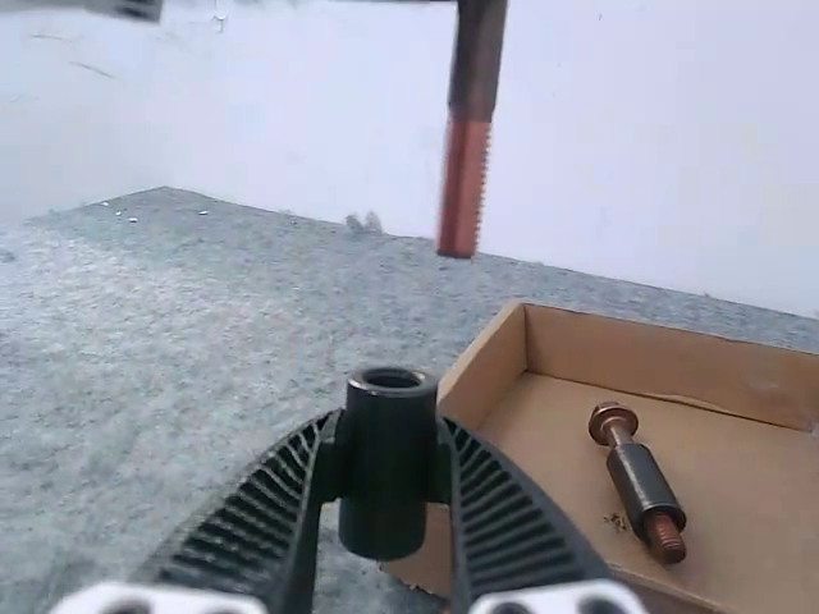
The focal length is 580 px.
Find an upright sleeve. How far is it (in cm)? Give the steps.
Pixel: (385, 480)
Opposite edges: (384, 367), (394, 558)
Size in pixels = √((394 − 384)² + (558 − 367)²) = 191 px
Real size ≈ 3.9 cm
Distance = focal length × real size ÷ size in pixels = 580 × 3.9 ÷ 191 = 11.8 cm
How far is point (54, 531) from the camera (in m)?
0.207
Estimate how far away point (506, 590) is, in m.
0.077
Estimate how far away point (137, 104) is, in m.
0.627
